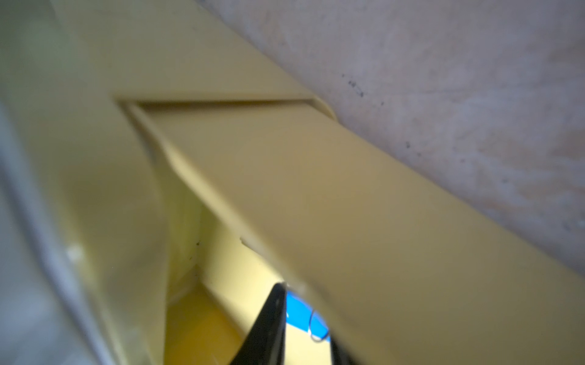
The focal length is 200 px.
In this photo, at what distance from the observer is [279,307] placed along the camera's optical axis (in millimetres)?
76

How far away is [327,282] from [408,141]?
0.185 feet

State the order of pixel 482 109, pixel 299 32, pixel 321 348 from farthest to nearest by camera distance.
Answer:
1. pixel 321 348
2. pixel 299 32
3. pixel 482 109

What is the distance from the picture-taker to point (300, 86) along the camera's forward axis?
0.259 feet

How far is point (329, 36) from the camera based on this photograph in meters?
0.075

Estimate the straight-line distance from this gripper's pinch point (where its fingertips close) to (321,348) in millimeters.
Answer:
57

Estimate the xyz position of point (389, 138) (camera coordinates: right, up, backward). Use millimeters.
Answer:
(31, 13, -73)

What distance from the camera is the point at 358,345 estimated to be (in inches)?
1.09

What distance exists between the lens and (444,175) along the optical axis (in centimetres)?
6.6

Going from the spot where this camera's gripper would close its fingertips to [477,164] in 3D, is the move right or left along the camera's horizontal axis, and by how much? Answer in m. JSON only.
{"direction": "right", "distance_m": 0.051}

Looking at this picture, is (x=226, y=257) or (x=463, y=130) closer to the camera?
(x=463, y=130)

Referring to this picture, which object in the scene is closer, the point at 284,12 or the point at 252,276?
the point at 284,12

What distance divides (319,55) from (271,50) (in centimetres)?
2.5

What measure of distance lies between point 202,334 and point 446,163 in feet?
0.660

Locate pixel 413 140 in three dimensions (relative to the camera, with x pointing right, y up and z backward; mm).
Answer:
(37, 12, -69)

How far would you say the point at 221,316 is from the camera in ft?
0.581

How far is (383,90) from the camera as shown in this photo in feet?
0.228

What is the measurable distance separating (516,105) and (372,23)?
4.6 centimetres

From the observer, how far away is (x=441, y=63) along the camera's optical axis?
5.9cm

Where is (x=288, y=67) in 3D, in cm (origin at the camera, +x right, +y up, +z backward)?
(-0.6, 4.4, -8.8)

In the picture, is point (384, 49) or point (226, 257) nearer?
point (384, 49)

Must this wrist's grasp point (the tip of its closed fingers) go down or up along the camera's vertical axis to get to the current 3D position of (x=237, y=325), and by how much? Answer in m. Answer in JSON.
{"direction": "down", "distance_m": 0.065}

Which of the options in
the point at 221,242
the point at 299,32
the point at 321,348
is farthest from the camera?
the point at 221,242

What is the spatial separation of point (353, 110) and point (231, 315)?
18.1 cm

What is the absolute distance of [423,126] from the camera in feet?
0.216

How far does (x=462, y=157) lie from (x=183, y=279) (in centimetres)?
20.6

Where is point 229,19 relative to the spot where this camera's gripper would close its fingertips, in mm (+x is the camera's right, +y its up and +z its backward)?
(-36, 123, -4)
